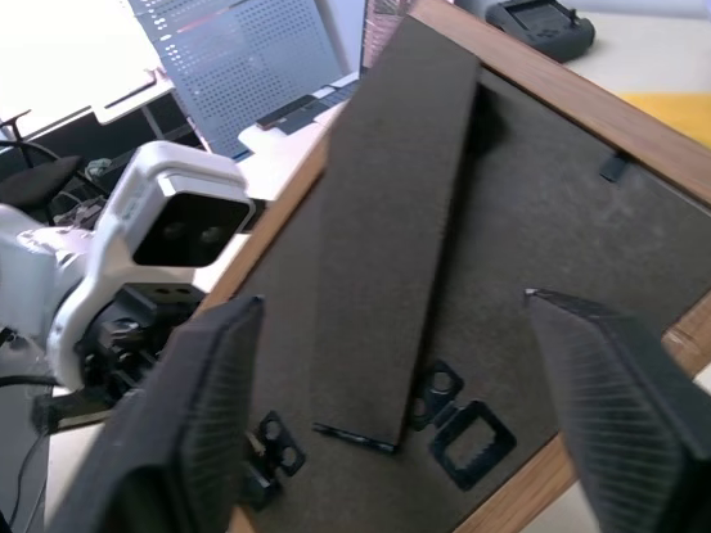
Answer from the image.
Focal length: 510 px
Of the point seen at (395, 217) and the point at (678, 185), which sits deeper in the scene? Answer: the point seen at (395, 217)
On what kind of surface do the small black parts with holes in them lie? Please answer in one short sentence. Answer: They lie on a dark grey, flat surface bordered by a wooden frame.
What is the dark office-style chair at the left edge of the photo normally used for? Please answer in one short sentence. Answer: It is normally used for sitting on.
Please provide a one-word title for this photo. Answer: Robotics
